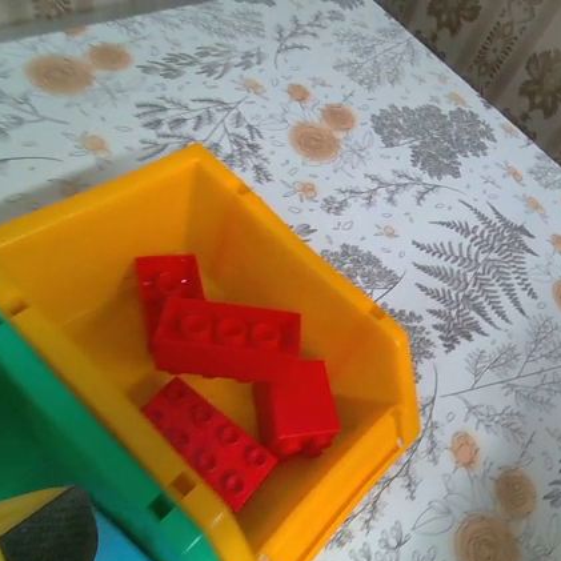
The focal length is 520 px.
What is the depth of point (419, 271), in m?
0.368
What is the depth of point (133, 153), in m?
0.337
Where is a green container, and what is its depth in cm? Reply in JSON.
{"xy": [32, 447], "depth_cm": 23.1}
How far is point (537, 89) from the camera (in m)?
0.546
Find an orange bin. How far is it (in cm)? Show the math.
Location: (53, 267)
Edges: (92, 191), (355, 506)
Apparent span = sqrt((355 - 92)^2 + (506 - 191)^2) = 410 px
Actual span: about 17.9 cm
Distance from the camera = focal length * actual span / apparent span = 520 * 17.9 / 410 = 22.7 cm
